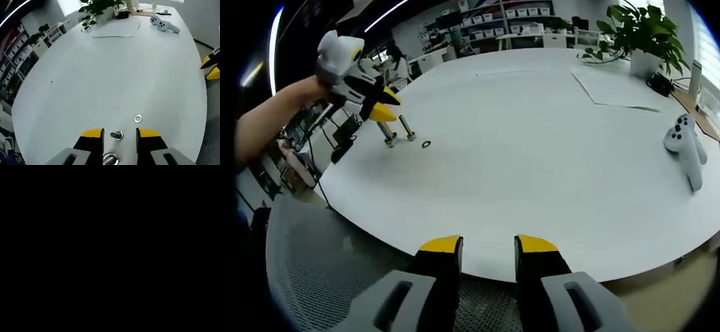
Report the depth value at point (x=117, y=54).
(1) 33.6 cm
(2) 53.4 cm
1
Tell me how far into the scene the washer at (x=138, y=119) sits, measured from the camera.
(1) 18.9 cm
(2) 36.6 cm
1
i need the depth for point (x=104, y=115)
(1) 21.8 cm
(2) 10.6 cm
1
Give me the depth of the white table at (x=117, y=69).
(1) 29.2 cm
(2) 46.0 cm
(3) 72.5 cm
1
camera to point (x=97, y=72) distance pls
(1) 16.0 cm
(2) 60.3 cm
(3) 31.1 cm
3
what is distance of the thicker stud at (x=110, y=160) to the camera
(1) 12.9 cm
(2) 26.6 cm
1
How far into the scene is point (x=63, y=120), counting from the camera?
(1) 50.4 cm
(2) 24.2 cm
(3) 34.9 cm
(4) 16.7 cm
2
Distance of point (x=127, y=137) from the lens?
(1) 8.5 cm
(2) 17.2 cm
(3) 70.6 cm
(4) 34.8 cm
2
